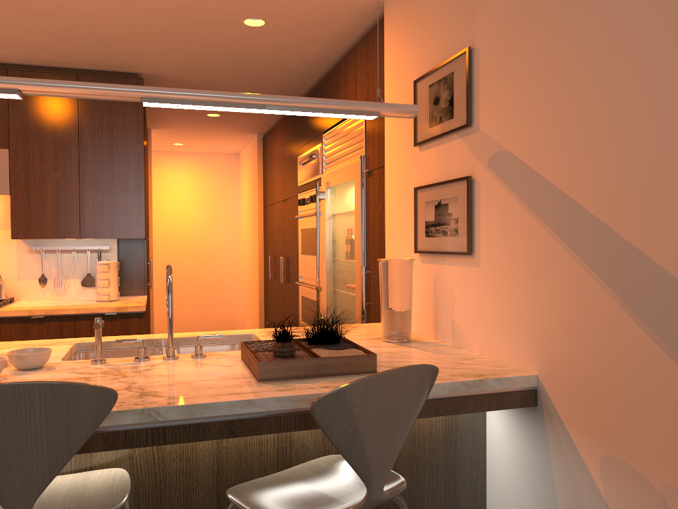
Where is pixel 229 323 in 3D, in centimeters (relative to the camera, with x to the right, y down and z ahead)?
(-155, 98, 833)

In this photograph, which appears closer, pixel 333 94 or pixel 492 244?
pixel 492 244

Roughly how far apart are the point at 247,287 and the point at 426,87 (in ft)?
18.1

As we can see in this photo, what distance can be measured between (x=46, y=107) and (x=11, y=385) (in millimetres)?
3452

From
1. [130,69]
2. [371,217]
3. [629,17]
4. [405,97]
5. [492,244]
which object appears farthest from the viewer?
[130,69]

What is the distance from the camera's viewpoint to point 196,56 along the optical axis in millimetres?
3943

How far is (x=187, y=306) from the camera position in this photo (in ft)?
26.8

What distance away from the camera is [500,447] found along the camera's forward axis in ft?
6.78

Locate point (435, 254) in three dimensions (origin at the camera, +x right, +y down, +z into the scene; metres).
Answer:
(0.42, 0.00, 2.53)

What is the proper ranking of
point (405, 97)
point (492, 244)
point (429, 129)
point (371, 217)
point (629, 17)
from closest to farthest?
point (629, 17) → point (492, 244) → point (429, 129) → point (405, 97) → point (371, 217)

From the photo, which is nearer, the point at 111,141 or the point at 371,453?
the point at 371,453

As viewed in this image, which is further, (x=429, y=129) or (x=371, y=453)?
(x=429, y=129)

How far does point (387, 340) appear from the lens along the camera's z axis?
2.47 m

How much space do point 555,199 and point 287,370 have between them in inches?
38.0

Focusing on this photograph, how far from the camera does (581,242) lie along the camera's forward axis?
1660 mm

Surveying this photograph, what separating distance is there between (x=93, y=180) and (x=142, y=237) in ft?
1.72

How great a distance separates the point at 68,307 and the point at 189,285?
429cm

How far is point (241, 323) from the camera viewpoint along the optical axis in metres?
8.30

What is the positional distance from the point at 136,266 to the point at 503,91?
11.6ft

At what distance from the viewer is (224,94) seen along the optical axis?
2.09 meters

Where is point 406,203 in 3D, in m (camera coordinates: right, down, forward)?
(0.33, -0.24, 2.81)

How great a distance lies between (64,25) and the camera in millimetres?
3375

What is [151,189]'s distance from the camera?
6.47 meters
